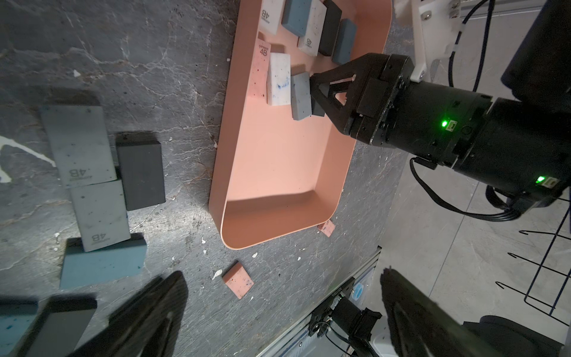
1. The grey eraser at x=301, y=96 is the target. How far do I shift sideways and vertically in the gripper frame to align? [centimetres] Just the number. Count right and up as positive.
(1.7, 5.8)
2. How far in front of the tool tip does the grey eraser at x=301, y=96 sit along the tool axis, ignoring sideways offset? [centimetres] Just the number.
16.1
